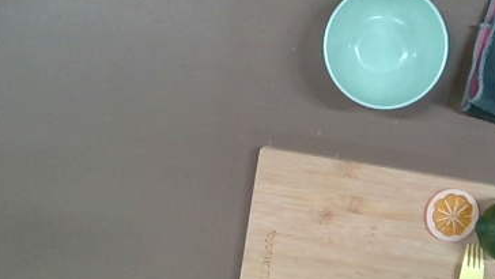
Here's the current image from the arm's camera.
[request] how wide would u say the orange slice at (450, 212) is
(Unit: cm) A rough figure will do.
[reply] About 6 cm
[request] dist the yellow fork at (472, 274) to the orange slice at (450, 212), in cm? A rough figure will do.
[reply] About 7 cm
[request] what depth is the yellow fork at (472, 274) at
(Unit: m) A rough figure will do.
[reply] About 0.57 m
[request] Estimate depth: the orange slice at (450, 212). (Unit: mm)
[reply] About 563 mm
